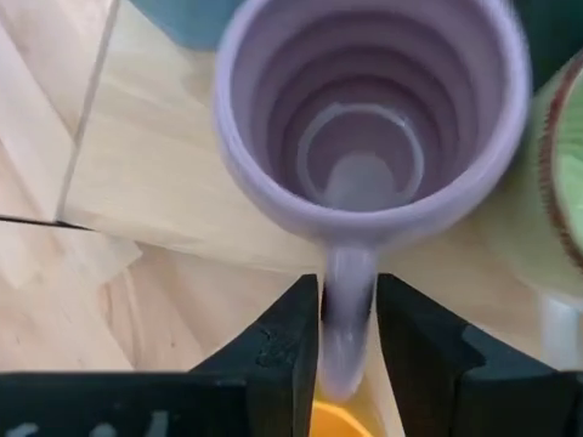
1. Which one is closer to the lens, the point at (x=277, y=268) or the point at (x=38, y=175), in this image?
the point at (x=277, y=268)
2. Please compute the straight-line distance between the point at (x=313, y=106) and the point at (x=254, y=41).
roughly 0.034 meters
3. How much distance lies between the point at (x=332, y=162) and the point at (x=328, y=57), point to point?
roughly 0.036 meters
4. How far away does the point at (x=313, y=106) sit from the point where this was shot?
roughly 0.139 meters
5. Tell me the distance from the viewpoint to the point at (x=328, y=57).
roughly 0.129 meters
